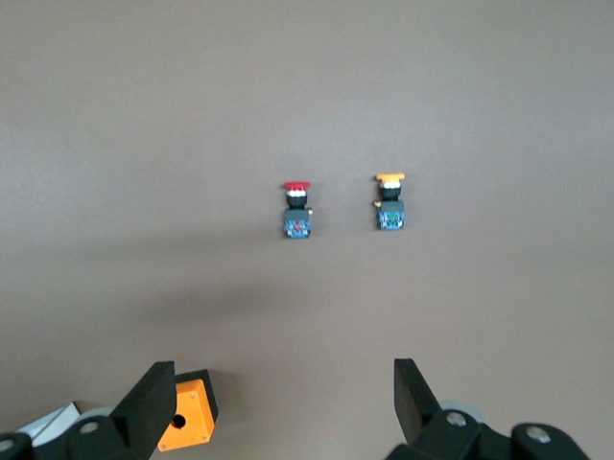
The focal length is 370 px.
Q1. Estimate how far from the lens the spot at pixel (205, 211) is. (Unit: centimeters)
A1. Close to 53.1 cm.

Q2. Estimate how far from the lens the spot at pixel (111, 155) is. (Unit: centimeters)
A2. Close to 51.8 cm.

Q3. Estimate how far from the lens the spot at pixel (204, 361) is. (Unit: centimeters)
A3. Close to 55.7 cm.

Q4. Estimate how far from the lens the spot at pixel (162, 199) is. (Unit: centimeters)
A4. Close to 52.8 cm.

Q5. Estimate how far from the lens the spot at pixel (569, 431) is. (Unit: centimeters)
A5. Close to 58.6 cm.

